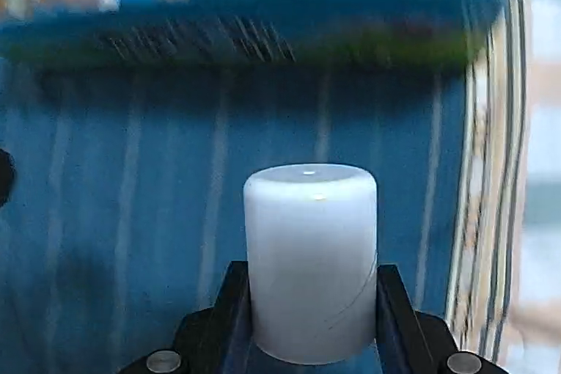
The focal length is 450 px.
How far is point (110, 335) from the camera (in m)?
0.275
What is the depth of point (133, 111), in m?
0.288
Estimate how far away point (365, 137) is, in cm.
25.8
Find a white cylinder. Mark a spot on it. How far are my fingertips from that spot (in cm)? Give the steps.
Where the fingertips would meet: at (315, 284), depth ≈ 12.9 cm
White cylinder: at (309, 217), depth ≈ 9.7 cm
Ahead = object depth - fingertip depth = 9.7 - 12.9 = -3.2 cm
Right of the fingertips ≈ -0.2 cm
Down from the fingertips ≈ -2.4 cm
Total distance = √(ahead² + right² + down²) = √((-3.2)² + (-0.2)² + (-2.4)²) = 4.0 cm
